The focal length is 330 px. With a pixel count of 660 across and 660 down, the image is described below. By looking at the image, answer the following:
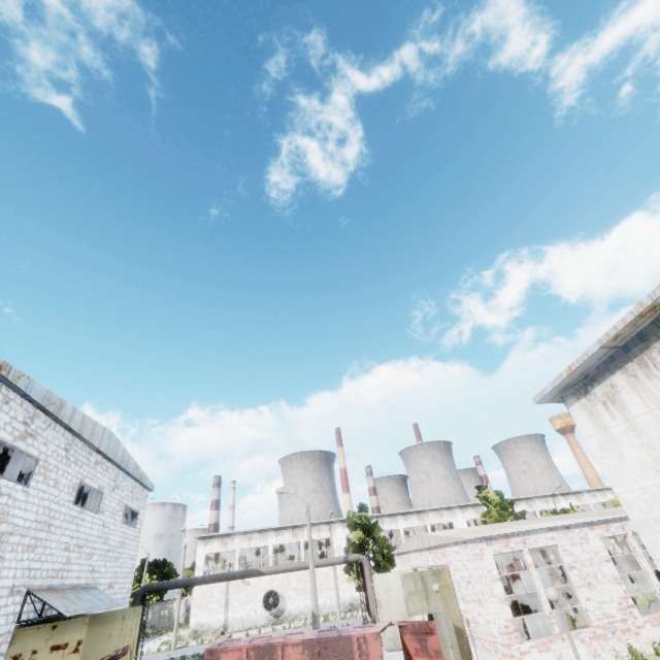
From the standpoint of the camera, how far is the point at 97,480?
1734 cm

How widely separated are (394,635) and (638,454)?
21.3 meters

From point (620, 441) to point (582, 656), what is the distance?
42.5 ft

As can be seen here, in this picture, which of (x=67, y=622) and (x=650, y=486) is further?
(x=67, y=622)

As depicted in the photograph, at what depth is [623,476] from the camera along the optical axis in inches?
320

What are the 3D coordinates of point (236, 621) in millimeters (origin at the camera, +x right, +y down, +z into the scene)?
(-10720, 33464, 37906)

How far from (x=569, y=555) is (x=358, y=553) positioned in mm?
17872

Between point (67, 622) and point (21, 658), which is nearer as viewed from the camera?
point (21, 658)

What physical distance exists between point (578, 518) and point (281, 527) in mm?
35846

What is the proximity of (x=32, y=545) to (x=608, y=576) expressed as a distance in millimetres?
25271

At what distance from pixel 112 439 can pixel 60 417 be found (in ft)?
17.8

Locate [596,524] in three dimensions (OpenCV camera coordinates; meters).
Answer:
(14.01, 10.22, 17.34)

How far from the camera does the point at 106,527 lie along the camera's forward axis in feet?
60.1

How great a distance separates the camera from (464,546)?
16703 millimetres

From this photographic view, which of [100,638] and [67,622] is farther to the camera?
[100,638]

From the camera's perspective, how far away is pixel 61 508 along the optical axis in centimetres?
1427

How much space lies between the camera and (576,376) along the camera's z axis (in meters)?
9.08

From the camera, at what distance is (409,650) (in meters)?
9.62

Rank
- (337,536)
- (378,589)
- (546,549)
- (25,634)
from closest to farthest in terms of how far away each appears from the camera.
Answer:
1. (25,634)
2. (546,549)
3. (378,589)
4. (337,536)

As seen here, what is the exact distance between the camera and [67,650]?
1279cm

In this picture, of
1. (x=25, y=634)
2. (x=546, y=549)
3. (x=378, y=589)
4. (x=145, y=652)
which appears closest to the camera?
(x=25, y=634)

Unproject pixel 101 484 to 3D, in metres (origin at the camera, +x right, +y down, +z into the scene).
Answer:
(-12.30, 8.30, 17.77)

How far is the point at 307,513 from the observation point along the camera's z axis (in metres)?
25.6
